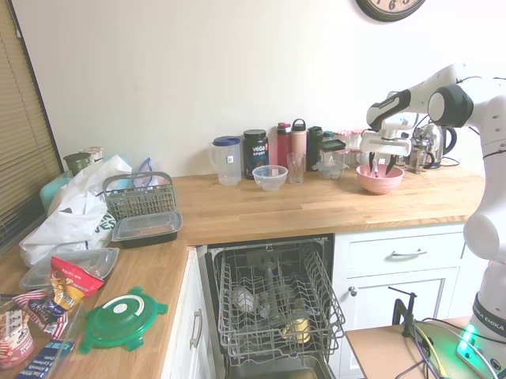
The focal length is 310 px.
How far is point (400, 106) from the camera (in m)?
0.98
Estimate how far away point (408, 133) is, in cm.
123.4
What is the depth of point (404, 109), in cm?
98.3
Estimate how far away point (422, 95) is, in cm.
91.9
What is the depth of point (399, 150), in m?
1.28
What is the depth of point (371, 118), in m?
1.14
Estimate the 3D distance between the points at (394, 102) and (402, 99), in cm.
3.9
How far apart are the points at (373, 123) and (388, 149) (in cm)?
21.5
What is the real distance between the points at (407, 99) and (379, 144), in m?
0.35
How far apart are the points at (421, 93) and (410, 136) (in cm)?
34.2
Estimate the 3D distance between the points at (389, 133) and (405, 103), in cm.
28.5
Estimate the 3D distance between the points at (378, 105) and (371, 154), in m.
0.27
